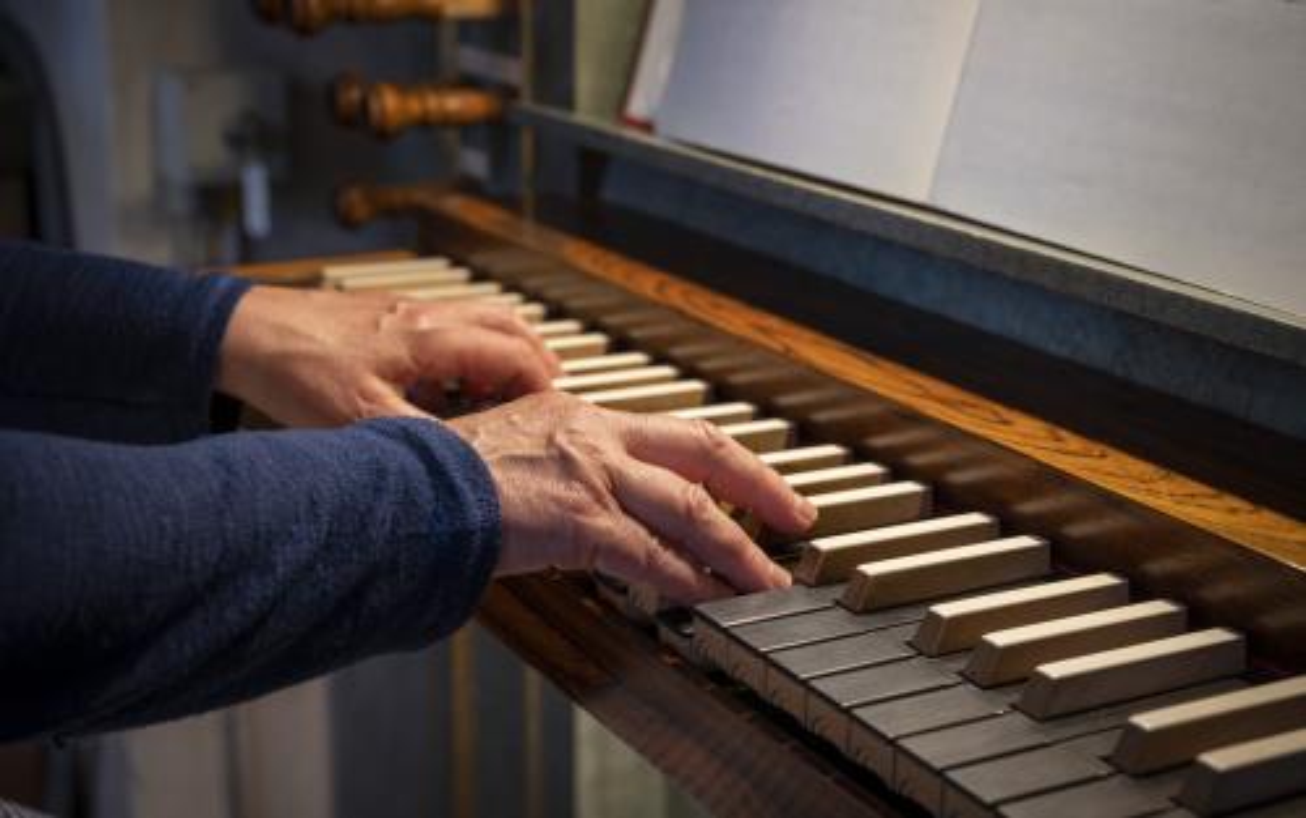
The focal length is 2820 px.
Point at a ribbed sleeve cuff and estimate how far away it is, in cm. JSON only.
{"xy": [450, 526], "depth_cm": 102.0}
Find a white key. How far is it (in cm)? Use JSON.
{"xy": [1069, 638], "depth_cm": 102.3}
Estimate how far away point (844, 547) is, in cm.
110.3
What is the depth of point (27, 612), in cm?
93.8
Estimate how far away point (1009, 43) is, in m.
1.301
